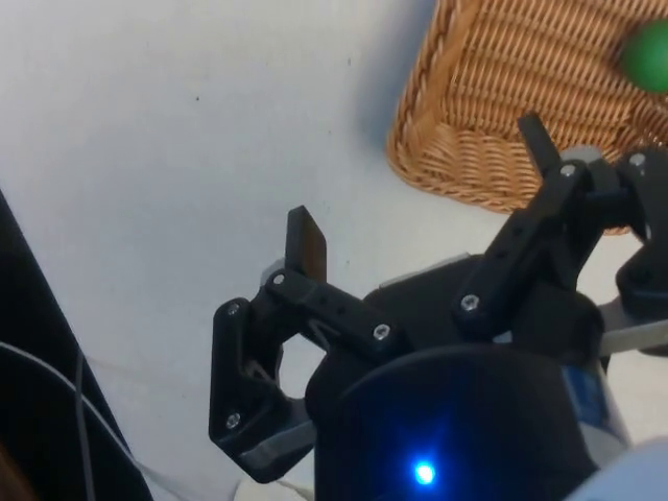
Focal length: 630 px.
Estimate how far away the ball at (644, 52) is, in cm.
36.8
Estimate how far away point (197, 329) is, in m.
0.628
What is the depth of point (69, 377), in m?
0.769
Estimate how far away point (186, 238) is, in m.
0.552
